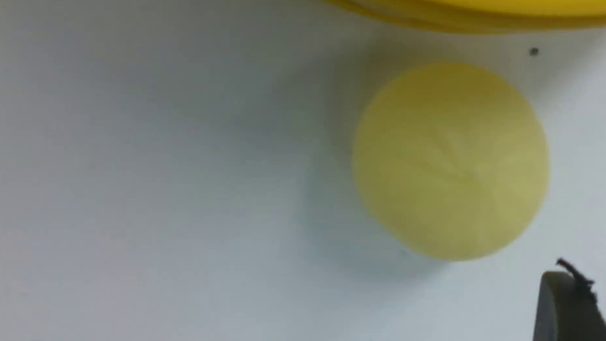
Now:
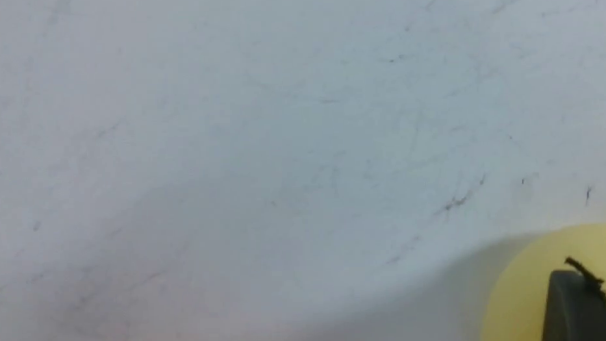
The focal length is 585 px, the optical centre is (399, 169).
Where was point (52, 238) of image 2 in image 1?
out of view
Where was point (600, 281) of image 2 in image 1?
on the gripper
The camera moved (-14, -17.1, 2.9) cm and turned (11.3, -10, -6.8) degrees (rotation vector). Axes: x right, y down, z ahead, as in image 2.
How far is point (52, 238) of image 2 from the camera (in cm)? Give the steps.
In image 1: out of view, so can't triangulate
Depth by eye ≈ 15.6 cm
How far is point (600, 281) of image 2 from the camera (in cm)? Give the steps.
In image 1: it moves with the camera, so can't triangulate
Depth by eye ≈ 12.2 cm
